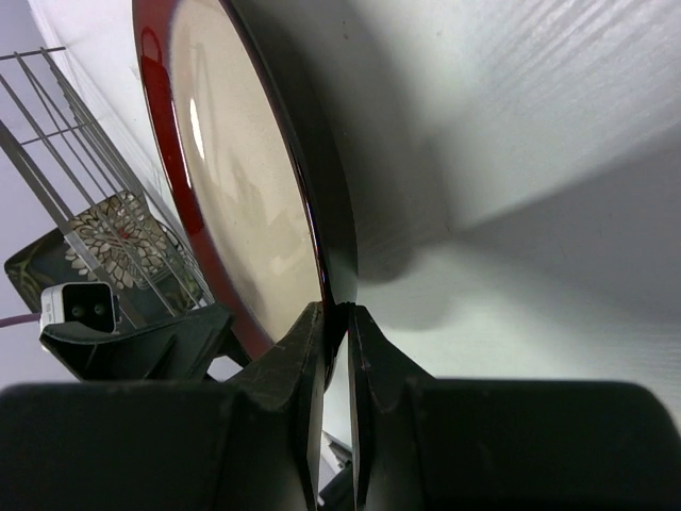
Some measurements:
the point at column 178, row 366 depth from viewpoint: 9in.
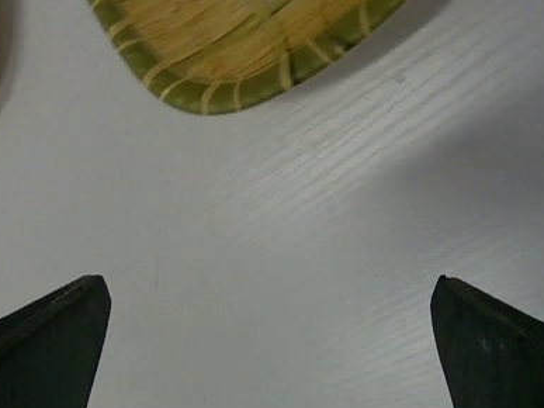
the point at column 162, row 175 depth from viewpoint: 11in.
